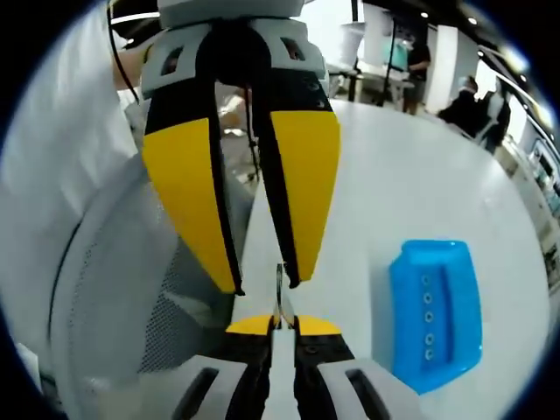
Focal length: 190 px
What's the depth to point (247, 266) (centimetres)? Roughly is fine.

23 centimetres.

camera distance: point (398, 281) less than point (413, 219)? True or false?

True.

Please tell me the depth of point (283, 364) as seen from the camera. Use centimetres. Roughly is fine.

16 centimetres.

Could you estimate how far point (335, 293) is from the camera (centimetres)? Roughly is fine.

20 centimetres.

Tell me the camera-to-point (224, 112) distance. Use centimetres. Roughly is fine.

87 centimetres.

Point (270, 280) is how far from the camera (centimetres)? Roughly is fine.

21 centimetres.

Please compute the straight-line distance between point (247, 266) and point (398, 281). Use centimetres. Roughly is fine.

19 centimetres.

